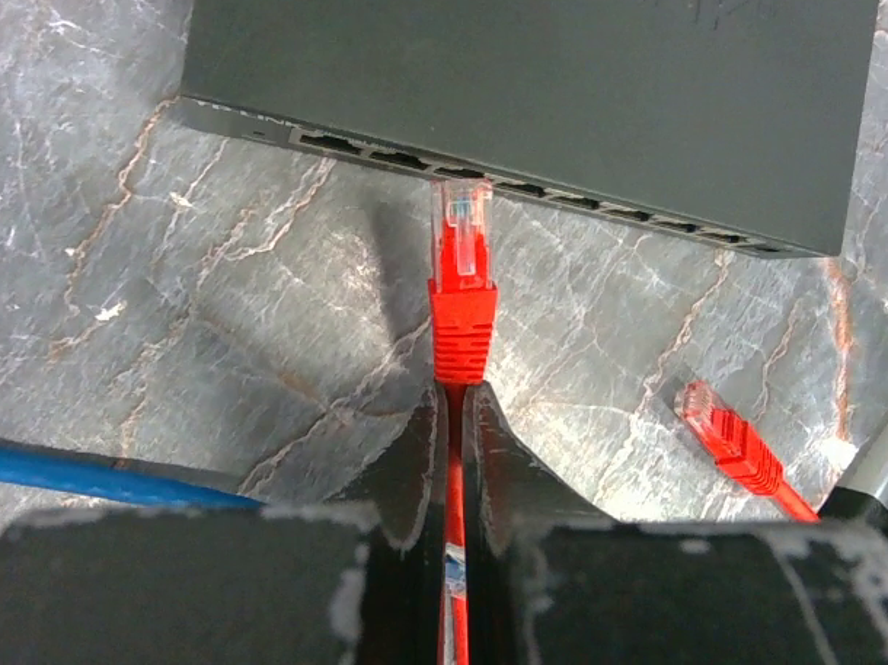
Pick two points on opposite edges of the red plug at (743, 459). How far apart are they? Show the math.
Physical size ≈ 1.5 cm
Edge pixels: (726, 473), (764, 443)
Size in the image = √((764 - 726)² + (473 - 443)²) = 48 px
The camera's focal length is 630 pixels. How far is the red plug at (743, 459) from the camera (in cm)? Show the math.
Depth = focal length · physical size / size in the image = 630 · 1.5 / 48 = 19.7 cm
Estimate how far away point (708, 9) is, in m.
0.145
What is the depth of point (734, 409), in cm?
18.5
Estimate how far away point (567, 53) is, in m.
0.133
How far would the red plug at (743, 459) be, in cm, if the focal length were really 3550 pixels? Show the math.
Depth = focal length · physical size / size in the image = 3550 · 1.5 / 48 = 110.9 cm
